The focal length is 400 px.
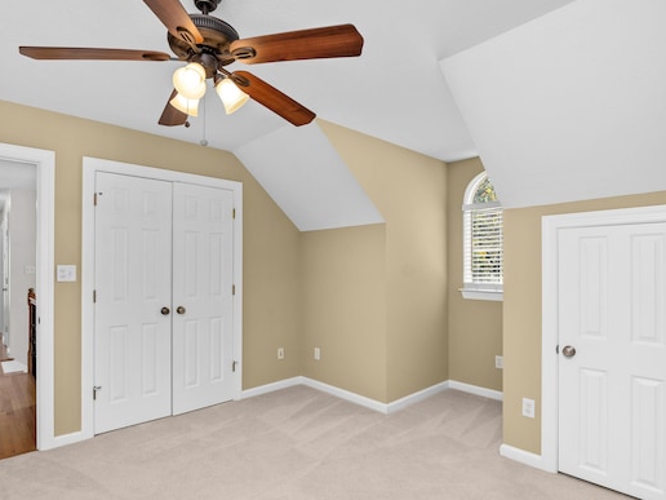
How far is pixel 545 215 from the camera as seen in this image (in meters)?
2.75

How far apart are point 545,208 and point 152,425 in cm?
340

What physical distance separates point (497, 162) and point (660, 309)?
1221 mm

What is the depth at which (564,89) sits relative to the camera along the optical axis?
2.12m

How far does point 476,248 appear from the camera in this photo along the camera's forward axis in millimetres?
4304

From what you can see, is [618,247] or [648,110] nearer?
[648,110]

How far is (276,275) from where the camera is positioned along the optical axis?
4302mm

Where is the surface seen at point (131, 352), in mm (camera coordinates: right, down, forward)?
(-1681, 848, 3170)

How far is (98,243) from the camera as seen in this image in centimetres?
303

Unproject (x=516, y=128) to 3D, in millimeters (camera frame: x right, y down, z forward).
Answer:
(1066, -706, 2413)

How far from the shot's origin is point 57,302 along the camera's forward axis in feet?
9.28

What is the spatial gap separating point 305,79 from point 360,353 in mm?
2550

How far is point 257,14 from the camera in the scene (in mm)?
1787

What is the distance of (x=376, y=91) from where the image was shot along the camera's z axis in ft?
8.61

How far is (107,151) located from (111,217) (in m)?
0.53

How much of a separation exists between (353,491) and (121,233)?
101 inches

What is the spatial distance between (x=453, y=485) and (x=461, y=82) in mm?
2379

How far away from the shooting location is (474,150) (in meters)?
3.98

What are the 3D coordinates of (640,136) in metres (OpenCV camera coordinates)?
(1.58, -0.58, 2.18)

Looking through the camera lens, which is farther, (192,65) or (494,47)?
(494,47)

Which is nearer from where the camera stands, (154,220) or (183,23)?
(183,23)

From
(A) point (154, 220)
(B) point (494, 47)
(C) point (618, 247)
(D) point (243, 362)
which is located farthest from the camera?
(D) point (243, 362)

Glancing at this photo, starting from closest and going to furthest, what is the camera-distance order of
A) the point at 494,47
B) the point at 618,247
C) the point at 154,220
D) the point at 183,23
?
1. the point at 183,23
2. the point at 494,47
3. the point at 618,247
4. the point at 154,220
